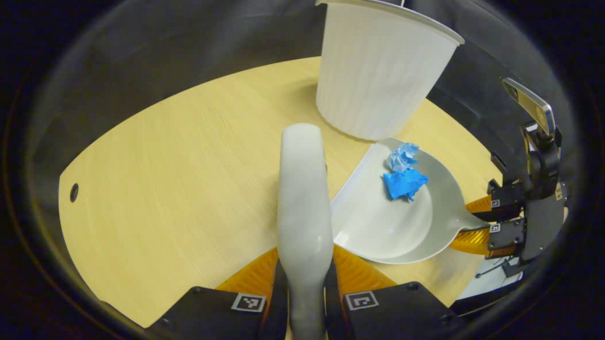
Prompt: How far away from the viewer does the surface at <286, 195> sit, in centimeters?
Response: 12.7 centimeters

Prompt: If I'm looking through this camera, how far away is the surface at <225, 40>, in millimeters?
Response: 341 millimeters

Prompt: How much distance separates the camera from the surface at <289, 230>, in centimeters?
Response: 11.3 centimeters

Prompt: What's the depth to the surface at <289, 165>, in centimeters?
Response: 13.8 centimeters

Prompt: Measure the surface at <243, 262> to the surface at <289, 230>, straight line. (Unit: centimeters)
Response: 14.5 centimeters

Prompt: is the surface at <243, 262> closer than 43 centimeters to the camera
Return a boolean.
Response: true

